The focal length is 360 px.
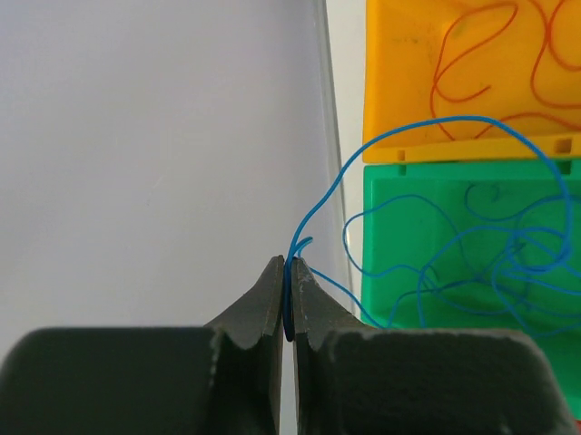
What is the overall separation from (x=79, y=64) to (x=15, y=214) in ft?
0.473

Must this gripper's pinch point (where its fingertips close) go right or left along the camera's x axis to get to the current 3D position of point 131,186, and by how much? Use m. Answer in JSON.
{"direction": "left", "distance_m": 0.155}

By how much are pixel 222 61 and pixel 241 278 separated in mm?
246

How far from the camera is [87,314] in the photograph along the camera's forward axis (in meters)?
0.321

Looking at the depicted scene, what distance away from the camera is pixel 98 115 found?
12.93 inches

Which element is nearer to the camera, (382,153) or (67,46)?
(382,153)

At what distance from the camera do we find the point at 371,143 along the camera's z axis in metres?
0.245

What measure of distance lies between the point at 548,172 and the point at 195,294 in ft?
1.063

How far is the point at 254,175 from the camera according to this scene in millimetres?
418

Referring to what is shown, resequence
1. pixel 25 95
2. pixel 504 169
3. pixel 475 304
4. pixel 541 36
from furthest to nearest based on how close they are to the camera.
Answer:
pixel 25 95, pixel 475 304, pixel 541 36, pixel 504 169

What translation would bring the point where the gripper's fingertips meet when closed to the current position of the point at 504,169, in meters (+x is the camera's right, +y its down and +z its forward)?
(0.108, -0.045, 0.029)

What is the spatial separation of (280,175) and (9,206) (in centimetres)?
26.8

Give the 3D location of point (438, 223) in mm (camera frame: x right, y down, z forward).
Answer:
(119, 0, 293)

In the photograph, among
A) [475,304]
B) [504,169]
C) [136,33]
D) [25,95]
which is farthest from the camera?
[136,33]

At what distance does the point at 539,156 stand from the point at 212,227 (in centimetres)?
30.5

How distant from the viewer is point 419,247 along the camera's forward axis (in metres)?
0.284

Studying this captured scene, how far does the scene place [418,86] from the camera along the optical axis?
0.265 meters

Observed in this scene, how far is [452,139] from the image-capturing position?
10.77 inches

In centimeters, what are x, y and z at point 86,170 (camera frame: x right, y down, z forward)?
(-18.8, -4.8, 32.2)

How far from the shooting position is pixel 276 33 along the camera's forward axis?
1.433 ft

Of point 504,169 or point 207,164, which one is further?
point 207,164

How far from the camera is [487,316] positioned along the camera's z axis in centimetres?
25.6

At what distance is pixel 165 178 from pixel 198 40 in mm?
156

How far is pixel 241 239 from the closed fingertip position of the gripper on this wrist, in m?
0.264

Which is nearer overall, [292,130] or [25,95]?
[25,95]

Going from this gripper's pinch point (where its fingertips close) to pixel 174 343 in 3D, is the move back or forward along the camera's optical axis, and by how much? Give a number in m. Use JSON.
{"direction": "back", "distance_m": 0.117}

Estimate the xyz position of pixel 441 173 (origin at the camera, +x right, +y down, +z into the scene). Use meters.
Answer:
(0.087, -0.029, 0.208)
